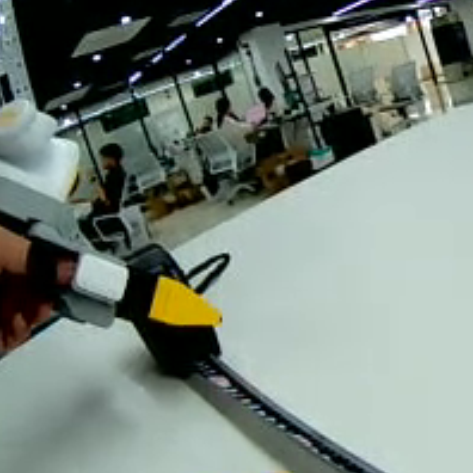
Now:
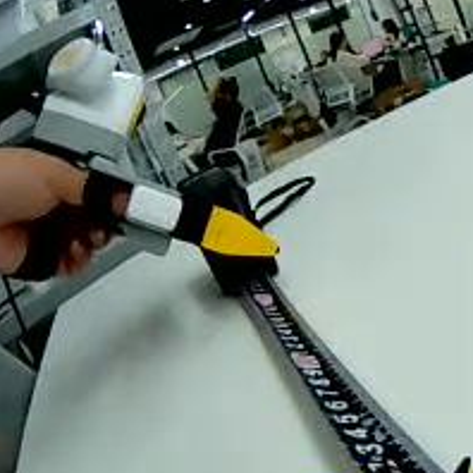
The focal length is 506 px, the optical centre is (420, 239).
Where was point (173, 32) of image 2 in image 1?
[62, 90]
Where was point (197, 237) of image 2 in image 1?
[141, 308]
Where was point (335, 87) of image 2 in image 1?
[218, 154]
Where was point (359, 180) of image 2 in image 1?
[276, 255]
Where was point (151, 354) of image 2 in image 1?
[101, 436]
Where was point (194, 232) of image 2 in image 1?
[140, 303]
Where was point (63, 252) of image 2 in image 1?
[2, 325]
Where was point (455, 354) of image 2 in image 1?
[432, 423]
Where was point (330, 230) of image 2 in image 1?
[264, 309]
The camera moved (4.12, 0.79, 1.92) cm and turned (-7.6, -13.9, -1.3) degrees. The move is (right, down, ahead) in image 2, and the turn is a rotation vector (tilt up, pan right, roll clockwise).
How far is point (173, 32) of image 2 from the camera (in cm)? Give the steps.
Match in image 1: (62, 90)
Lens distortion: too large to triangulate
Depth ≈ 489.9 cm
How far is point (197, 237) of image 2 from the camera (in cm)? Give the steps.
Match in image 1: (141, 308)
Lens distortion: too large to triangulate
Depth ≈ 30.0 cm
